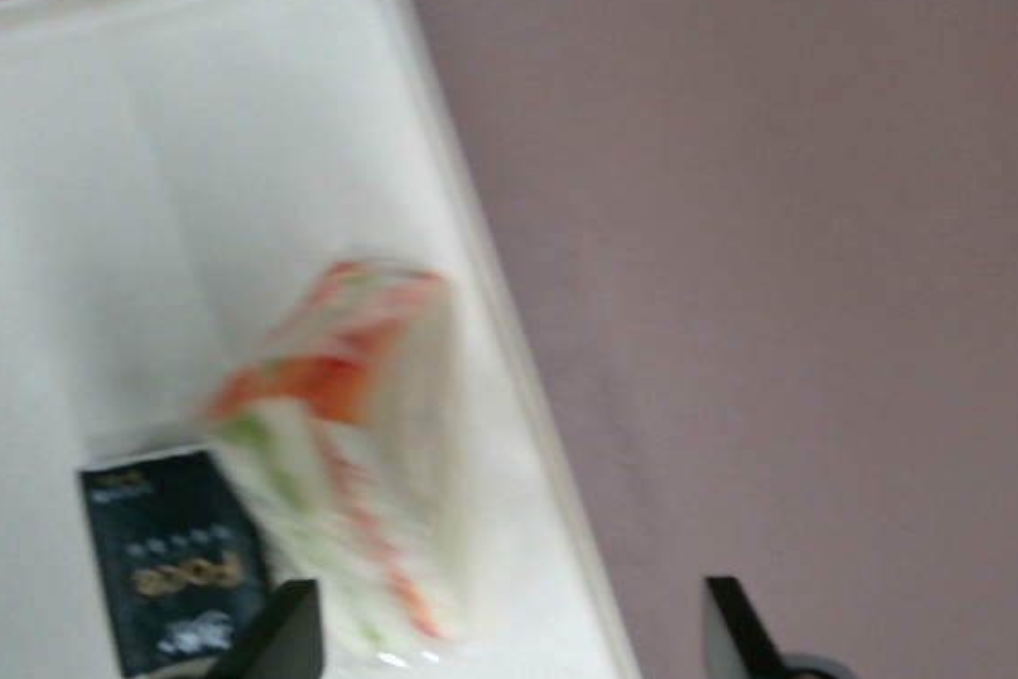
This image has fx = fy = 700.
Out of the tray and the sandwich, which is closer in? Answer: sandwich
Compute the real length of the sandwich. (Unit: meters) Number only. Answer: 0.142
